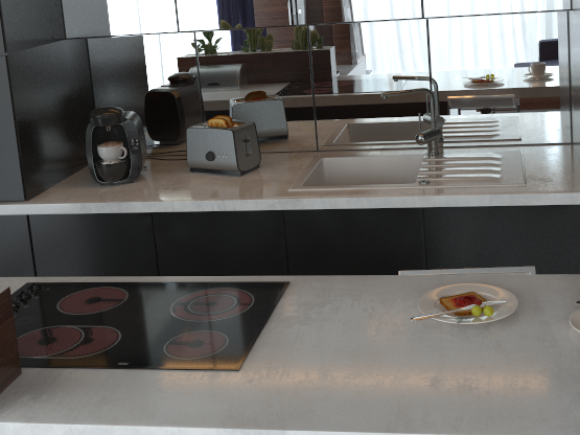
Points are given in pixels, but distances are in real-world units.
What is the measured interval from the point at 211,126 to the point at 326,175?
0.52 metres

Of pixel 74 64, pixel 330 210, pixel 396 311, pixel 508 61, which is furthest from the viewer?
pixel 74 64

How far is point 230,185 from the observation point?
353 cm

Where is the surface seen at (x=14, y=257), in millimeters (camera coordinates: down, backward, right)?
(148, -3632, -1054)

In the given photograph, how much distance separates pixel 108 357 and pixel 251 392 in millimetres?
399

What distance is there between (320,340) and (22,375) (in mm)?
661

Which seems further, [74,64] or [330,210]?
[74,64]

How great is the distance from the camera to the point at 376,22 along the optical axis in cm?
372

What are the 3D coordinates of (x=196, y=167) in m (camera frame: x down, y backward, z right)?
(-0.20, -3.74, -0.37)

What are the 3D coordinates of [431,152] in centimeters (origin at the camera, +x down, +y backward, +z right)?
(-26, -367, 56)

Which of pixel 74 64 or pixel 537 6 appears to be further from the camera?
pixel 74 64

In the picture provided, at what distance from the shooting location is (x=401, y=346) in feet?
6.84

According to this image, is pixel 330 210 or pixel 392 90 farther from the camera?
pixel 392 90

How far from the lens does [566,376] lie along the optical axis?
188 cm

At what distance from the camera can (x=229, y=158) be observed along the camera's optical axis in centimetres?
362

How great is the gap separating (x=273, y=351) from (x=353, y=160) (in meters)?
1.77

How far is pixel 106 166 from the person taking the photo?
3616 mm

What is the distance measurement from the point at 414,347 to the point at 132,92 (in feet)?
7.71

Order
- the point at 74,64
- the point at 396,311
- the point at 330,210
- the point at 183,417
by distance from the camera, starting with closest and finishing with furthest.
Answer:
the point at 183,417
the point at 396,311
the point at 330,210
the point at 74,64

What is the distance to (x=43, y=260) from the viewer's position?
142 inches

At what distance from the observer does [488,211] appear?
3169 millimetres

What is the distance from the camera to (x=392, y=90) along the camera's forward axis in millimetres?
3790

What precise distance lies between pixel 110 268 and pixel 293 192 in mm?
765
